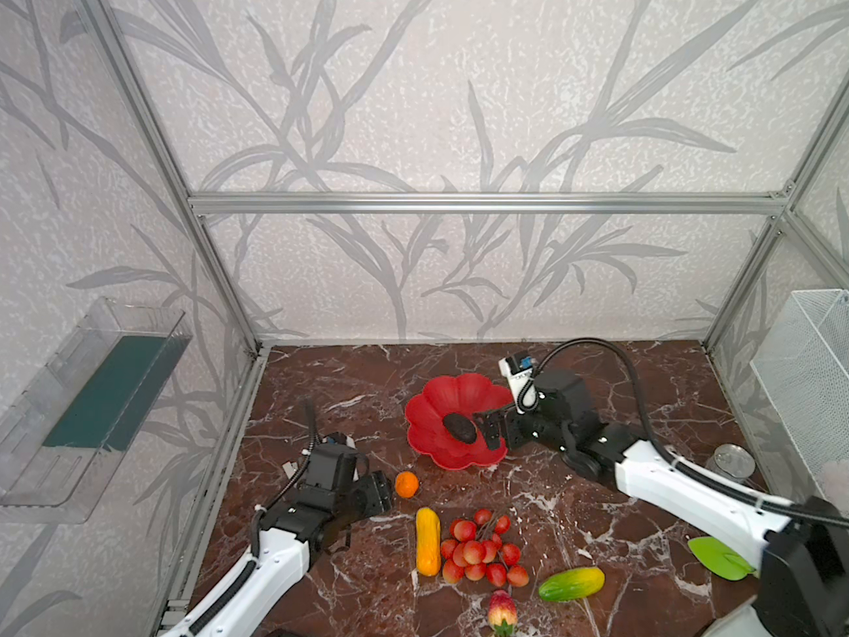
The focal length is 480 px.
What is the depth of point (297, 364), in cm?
119.7
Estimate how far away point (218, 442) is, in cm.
111.0
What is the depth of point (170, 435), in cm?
94.2
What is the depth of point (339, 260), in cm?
109.3
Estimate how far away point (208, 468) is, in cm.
106.4
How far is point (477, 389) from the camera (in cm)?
111.9
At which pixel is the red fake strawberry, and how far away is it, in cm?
(502, 613), 78.3 cm
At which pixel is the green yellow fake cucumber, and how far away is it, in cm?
(570, 583), 81.9 cm
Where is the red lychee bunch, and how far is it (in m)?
(476, 550), 0.811 m
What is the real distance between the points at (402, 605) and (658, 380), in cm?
78.8
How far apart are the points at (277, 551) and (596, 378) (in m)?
0.854
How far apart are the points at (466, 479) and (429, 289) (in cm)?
46.2
